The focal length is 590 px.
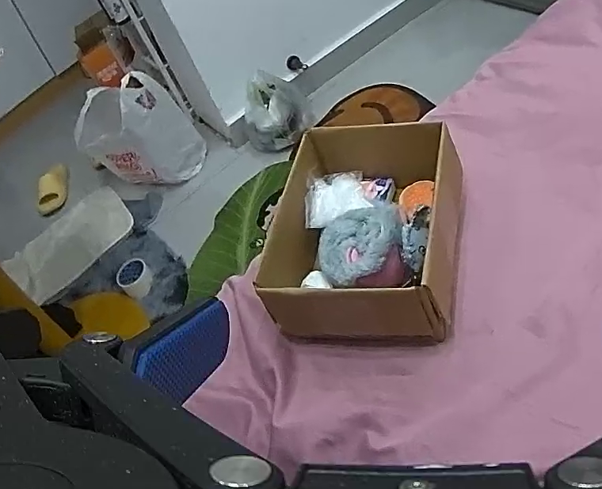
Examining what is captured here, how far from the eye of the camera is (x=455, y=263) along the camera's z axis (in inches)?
21.69

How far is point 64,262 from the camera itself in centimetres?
155.4

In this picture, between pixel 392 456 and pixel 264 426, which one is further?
pixel 264 426

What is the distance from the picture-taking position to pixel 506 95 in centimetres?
66.7

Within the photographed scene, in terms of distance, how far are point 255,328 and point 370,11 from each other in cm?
134.4

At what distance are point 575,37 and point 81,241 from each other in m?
1.35

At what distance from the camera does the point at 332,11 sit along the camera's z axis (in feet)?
5.21

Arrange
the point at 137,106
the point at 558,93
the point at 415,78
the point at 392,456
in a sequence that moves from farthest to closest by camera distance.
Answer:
the point at 415,78 > the point at 137,106 > the point at 558,93 > the point at 392,456

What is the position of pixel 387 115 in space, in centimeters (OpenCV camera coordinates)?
(21.8, -32.8, 147.1)

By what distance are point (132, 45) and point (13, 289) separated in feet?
3.21

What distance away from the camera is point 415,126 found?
1.833 ft

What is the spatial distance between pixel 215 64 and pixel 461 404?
123.9cm

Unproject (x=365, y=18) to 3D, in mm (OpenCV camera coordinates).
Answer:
(179, -666, 1659)

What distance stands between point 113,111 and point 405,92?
77.0 cm

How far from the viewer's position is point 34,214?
72.46 inches

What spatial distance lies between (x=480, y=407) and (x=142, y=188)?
1.37m

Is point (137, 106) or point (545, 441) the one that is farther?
point (137, 106)

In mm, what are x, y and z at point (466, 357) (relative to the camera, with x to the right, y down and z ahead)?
(137, 98, 485)

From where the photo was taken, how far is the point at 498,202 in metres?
0.57

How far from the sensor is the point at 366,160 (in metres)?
0.61

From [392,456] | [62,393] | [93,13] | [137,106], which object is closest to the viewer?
[62,393]

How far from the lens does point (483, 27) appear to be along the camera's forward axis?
5.224 ft
